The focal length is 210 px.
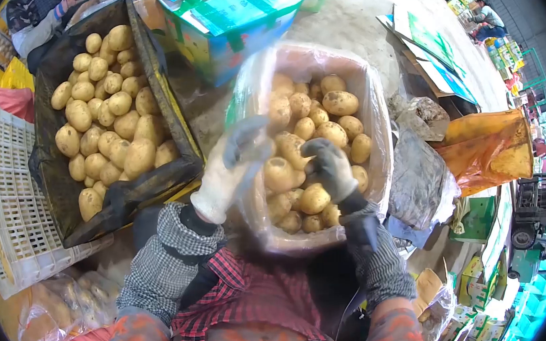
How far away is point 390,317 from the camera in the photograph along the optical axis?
0.20 m

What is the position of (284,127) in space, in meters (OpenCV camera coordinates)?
(0.031, -0.115, 0.541)

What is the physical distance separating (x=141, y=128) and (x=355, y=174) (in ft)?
1.81

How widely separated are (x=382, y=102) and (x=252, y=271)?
2.002ft

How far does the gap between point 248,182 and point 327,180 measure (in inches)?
6.94

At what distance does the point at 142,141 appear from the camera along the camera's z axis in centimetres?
33.8

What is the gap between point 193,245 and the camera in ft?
0.81

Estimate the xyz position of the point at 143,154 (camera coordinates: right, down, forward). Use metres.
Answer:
(-0.247, -0.030, 0.335)

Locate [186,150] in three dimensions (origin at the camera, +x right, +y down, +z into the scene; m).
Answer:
(-0.146, -0.034, 0.326)

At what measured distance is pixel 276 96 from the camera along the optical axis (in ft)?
1.59

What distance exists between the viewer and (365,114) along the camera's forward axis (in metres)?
0.54

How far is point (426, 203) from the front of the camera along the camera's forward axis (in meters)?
0.59

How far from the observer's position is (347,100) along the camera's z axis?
1.856 feet

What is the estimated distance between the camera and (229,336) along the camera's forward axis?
218 mm

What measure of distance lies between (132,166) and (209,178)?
0.21 m

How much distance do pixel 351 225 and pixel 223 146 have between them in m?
0.25

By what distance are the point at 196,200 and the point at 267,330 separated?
229mm

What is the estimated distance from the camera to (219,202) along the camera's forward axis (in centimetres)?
23.9
